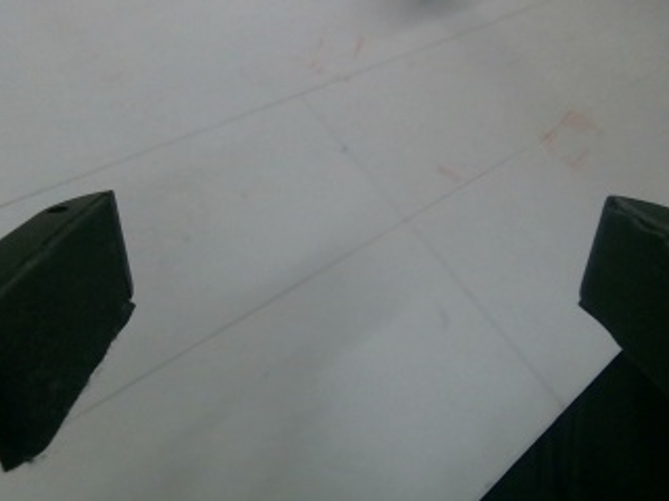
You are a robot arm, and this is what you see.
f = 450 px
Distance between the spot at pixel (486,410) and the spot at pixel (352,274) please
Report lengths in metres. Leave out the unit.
0.077

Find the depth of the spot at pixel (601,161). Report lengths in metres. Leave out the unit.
0.270

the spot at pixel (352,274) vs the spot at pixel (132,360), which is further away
spot at pixel (352,274)

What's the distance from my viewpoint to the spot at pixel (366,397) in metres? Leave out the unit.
0.174

